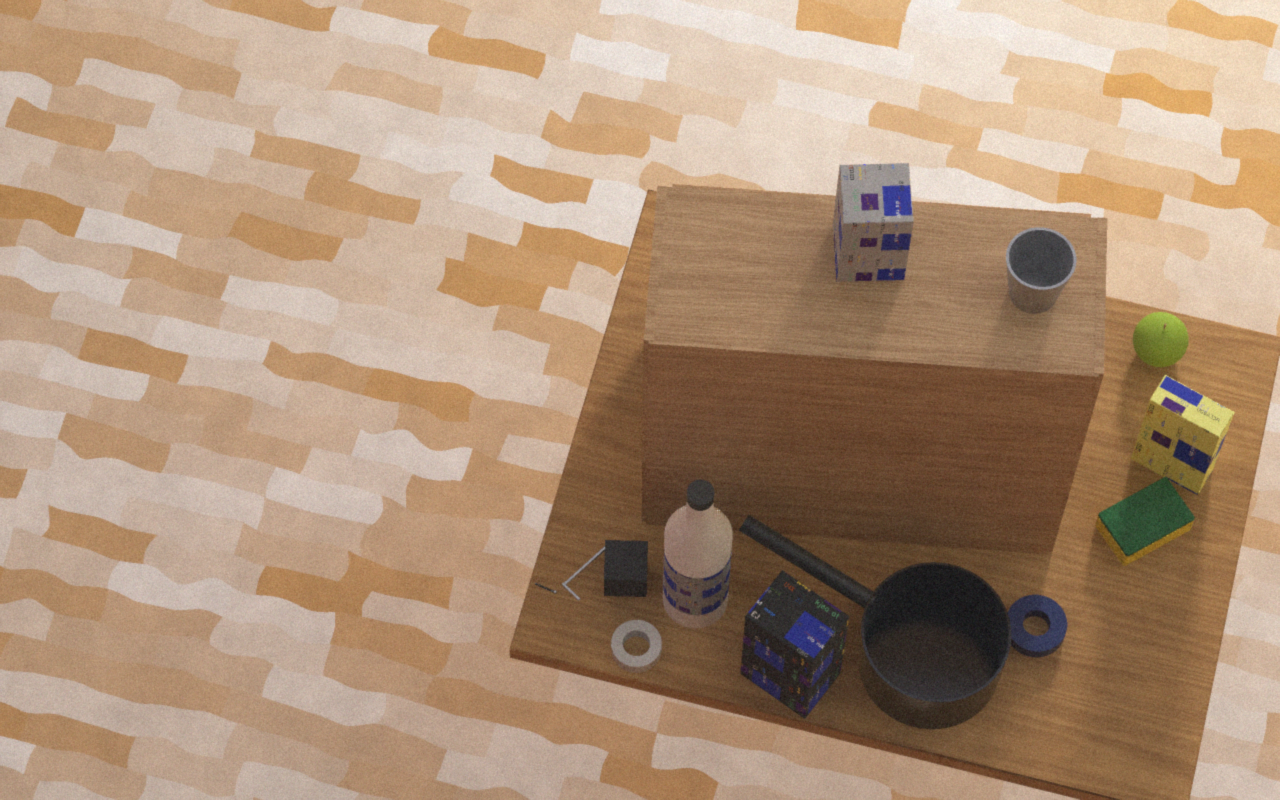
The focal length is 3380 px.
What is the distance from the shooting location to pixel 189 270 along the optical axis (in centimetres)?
485.9

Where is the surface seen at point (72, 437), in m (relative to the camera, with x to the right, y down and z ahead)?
(-0.795, 0.053, 4.744)

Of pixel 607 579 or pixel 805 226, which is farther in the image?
pixel 607 579

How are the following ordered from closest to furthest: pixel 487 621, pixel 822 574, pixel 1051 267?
pixel 1051 267 → pixel 822 574 → pixel 487 621

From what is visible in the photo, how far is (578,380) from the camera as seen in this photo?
4.79 metres

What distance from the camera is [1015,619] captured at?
3.91m

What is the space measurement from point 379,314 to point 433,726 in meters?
0.63

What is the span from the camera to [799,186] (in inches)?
193.84

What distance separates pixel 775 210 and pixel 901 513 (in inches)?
17.96

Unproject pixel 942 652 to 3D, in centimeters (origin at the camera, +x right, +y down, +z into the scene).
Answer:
(34.9, 29.1, 390.6)

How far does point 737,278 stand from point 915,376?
0.705 feet

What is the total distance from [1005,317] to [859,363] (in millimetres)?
163

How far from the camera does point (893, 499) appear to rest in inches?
151.94

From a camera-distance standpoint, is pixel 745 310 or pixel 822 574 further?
pixel 822 574

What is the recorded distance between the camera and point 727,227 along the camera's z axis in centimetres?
361.4

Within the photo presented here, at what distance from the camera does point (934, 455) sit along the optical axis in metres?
3.75

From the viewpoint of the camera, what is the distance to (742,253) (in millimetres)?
3600

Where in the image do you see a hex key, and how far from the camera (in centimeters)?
(579, 571), 394.9 centimeters
